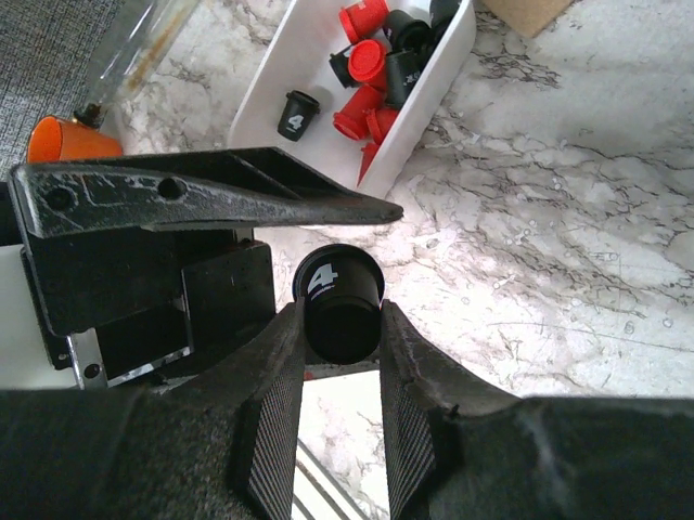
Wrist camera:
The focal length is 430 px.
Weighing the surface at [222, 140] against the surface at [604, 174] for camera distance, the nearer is the surface at [604, 174].
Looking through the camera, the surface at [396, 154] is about thirty-four centimetres away.
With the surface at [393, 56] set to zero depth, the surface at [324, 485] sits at seven centimetres.
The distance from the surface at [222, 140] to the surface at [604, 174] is thirty-nine centimetres.
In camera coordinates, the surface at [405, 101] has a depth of thirty-four centimetres.
